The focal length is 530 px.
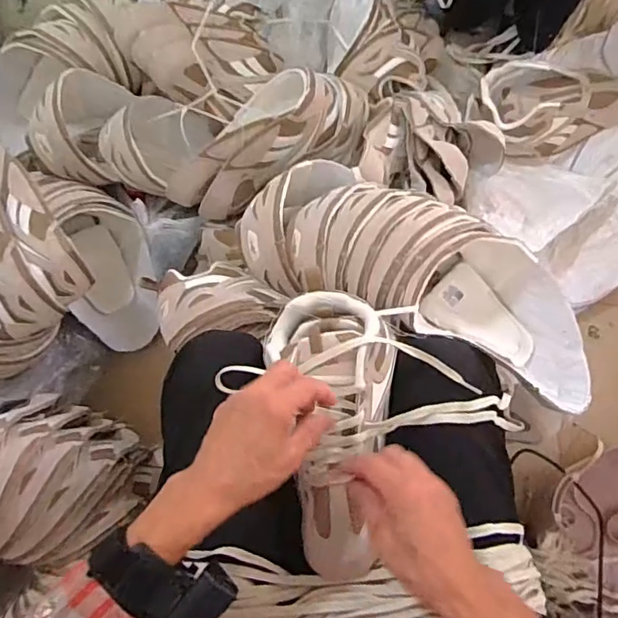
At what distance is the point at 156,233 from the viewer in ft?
2.855

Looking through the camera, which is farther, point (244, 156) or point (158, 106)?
point (158, 106)

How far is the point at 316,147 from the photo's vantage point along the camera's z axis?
78.6 cm

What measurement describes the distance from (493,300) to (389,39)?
1.726ft

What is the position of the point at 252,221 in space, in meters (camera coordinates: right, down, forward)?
(-0.070, -0.110, 0.658)

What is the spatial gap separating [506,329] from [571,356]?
0.077 meters

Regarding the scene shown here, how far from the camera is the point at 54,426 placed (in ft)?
2.085

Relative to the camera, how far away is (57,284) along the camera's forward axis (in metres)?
0.655

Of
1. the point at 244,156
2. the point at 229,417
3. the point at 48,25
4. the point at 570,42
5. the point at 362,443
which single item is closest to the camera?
the point at 229,417

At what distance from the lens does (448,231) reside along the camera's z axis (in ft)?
1.862

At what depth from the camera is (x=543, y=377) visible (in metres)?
0.606

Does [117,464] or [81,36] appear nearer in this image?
[117,464]

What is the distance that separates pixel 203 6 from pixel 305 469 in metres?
0.747

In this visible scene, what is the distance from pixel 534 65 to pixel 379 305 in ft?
2.071

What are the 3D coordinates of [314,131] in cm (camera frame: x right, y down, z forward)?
(0.9, -25.8, 76.7)

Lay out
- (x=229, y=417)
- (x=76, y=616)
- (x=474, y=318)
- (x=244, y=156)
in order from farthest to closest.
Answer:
(x=244, y=156) → (x=474, y=318) → (x=229, y=417) → (x=76, y=616)

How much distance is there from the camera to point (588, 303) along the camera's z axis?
89.7 centimetres

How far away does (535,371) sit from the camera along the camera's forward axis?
609mm

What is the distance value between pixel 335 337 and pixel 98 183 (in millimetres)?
576

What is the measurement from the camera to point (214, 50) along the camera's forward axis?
2.730ft

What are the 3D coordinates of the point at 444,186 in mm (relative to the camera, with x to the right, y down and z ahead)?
(202, -182, 782)

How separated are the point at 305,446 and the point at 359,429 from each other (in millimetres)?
93

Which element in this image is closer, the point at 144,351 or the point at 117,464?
the point at 117,464
